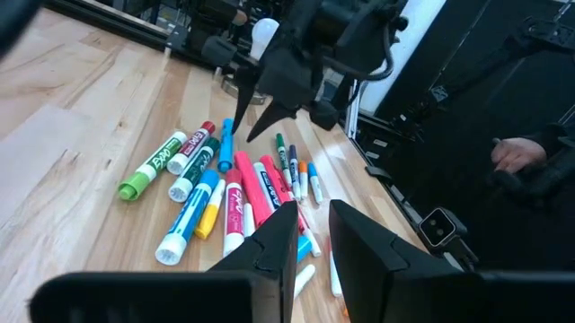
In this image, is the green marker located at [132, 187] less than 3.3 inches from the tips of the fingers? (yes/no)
no
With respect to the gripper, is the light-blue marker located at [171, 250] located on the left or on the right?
I'm going with left.
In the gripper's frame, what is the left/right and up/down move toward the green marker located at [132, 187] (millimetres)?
You'd move 147 millimetres left and 49 millimetres down.
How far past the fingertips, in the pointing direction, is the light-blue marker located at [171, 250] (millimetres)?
Approx. 83 millimetres.
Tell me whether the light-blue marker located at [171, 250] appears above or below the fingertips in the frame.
The light-blue marker located at [171, 250] appears below the fingertips in the frame.
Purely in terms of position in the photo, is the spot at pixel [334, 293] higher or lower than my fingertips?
The spot at pixel [334, 293] is lower in the photo.
